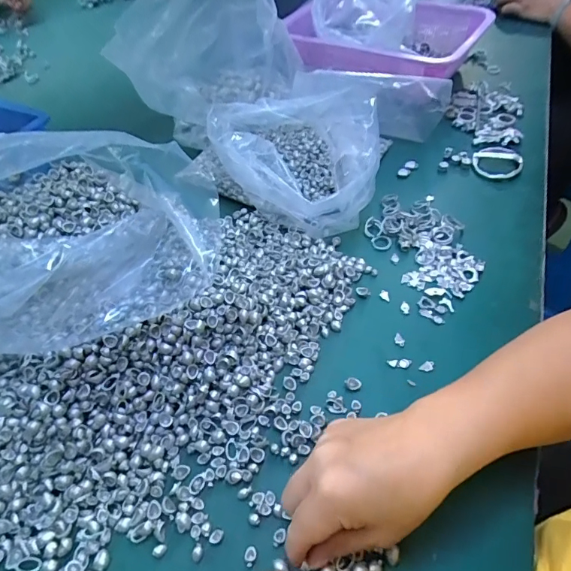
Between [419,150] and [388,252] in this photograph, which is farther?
[419,150]

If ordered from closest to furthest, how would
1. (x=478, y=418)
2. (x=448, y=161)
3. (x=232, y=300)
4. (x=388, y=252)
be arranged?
(x=478, y=418) → (x=232, y=300) → (x=388, y=252) → (x=448, y=161)

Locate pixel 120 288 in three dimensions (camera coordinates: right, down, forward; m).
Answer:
(-0.155, 0.003, 0.403)

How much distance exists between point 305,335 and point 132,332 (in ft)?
0.499

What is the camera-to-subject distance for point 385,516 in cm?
24.4

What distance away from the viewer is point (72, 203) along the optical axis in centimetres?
41.8

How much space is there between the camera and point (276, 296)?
1.363 ft

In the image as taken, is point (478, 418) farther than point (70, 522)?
No

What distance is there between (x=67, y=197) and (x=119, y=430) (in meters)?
0.229

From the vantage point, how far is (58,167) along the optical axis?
0.472 meters

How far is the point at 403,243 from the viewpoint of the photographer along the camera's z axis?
46.3cm

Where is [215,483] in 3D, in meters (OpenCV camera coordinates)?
(-0.053, 0.149, 0.322)

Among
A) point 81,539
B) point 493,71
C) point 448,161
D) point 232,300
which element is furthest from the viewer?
point 493,71

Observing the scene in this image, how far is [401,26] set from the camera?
585 millimetres

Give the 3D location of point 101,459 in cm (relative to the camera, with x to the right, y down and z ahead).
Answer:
(-14.1, 13.3, 32.7)

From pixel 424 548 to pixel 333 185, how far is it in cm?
36.6

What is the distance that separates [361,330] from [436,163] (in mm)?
269

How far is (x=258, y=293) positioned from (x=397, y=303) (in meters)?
0.137

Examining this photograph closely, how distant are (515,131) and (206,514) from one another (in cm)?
55.9

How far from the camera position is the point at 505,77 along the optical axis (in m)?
0.629

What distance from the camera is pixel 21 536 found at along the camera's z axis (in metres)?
0.301

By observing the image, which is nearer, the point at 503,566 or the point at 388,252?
the point at 503,566

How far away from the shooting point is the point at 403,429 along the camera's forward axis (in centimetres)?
26.8
